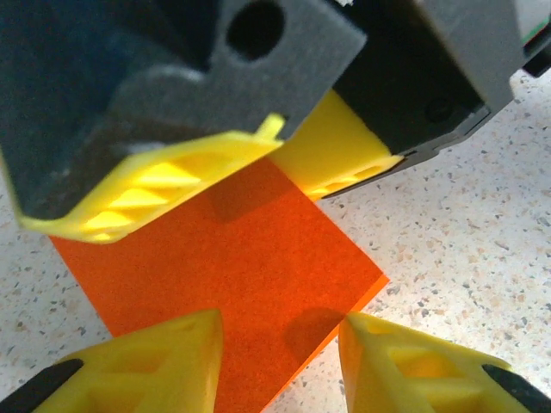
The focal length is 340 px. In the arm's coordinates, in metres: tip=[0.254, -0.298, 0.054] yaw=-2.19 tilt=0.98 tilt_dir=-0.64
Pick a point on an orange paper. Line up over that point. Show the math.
Orange paper: pixel (250, 249)
Where the gripper would land: (279, 329)
Error right in the image: about -0.009 m
Error up in the image: about 0.022 m
Image right, in the arm's axes = (cos(yaw), sin(yaw)) = (cos(-2.19), sin(-2.19)) = (-0.580, -0.814)
Image up, in the arm's axes = (-sin(yaw), cos(yaw)) = (0.814, -0.580)
Move = error right * image right + error up * image up = -0.009 * (-0.580, -0.814) + 0.022 * (0.814, -0.580) = (0.023, -0.005) m
Target = tip + move = (0.254, -0.298) + (0.023, -0.005) = (0.277, -0.303) m
Length of the move = sqrt(0.023^2 + (-0.005)^2) = 0.024 m
Already lined up (within 0.02 m)? 0.024 >= 0.02, so no
